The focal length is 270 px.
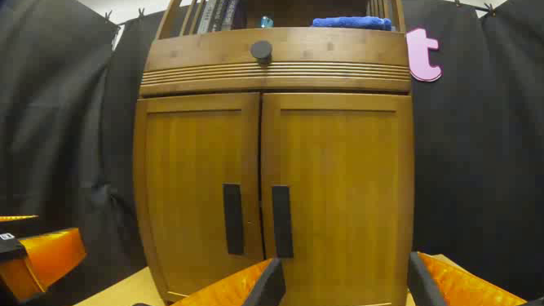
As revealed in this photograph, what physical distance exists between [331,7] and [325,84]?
0.65 metres

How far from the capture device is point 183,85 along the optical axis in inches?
19.70

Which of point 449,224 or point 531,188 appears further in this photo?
point 449,224

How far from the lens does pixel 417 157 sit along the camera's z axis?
982 mm

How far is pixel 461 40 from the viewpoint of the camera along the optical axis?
92.1 centimetres

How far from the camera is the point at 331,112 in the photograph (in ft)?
1.48

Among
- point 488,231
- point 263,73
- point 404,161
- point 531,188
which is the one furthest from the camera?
point 488,231

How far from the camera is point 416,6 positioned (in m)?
0.98

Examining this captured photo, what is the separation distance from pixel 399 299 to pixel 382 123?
42.4 cm

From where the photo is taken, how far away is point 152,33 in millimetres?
1168

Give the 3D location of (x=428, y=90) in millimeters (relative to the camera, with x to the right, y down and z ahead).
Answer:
(680, -324, 967)

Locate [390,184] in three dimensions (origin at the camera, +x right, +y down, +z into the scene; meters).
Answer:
(0.210, 0.067, 0.429)

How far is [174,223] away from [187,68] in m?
0.36

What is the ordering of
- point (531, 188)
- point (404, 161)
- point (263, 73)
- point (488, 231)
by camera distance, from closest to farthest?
point (404, 161), point (263, 73), point (531, 188), point (488, 231)

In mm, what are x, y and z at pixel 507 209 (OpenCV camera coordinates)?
(1035, 311, 786)

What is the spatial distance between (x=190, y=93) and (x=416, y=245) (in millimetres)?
1122

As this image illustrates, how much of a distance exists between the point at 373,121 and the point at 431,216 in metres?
0.83

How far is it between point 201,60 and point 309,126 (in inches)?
11.04

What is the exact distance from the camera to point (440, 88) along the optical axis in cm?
95.1

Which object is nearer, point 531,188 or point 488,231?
point 531,188

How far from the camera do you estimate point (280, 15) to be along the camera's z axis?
882mm

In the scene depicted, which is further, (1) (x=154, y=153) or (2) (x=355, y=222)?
(1) (x=154, y=153)

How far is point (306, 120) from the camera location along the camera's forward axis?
0.46m
